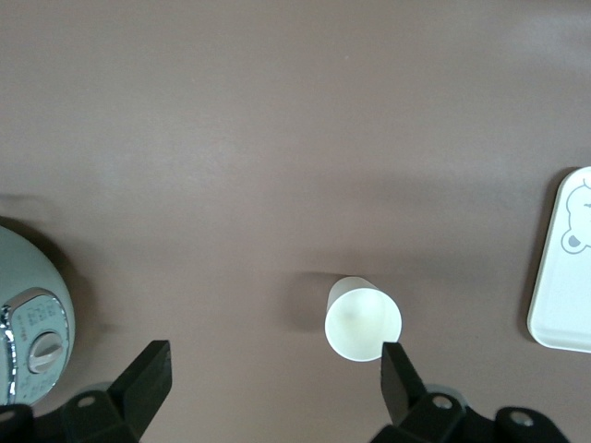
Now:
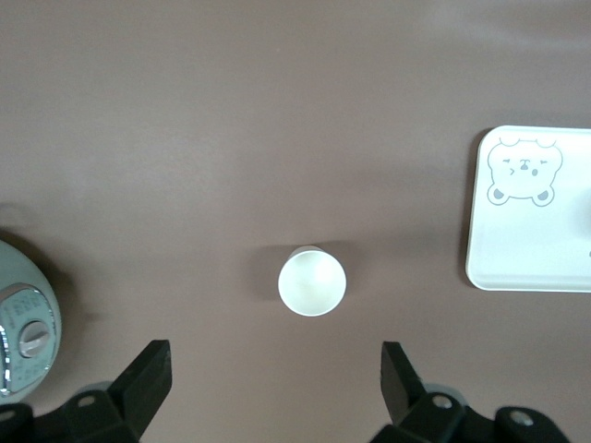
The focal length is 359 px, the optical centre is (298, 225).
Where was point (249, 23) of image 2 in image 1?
[319, 24]
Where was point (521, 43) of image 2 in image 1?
out of view
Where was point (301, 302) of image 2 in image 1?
[347, 344]
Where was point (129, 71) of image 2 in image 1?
[180, 64]
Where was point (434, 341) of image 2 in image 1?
[481, 395]
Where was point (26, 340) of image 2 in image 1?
[37, 354]
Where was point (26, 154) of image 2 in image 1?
[58, 144]
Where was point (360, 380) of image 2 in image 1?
hidden
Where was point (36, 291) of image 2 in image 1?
[53, 298]
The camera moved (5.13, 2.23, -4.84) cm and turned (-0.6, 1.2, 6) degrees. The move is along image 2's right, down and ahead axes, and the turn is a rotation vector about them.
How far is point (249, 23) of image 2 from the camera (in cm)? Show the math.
Same point in image 1: (319, 24)
Lens distortion: small
Corrected for the turn = (319, 24) rotated by (0.6, -1.2, -6) degrees = (290, 18)
Parallax in x = 290 − 249 = 41 px
Pixels from centre = 290 − 298 = -8 px
Depth = (focal length × move right − pixels from centre × move ahead) / parallax = (359 × 5.13 − (-8) × (-4.84)) / 41 = (1841.67 − 38.72) / 41 = 1802.95 / 41 = 44.0 cm
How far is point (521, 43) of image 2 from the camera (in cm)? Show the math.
Same point in image 1: out of view, so can't triangulate
Depth by eye ≈ 45.5 cm
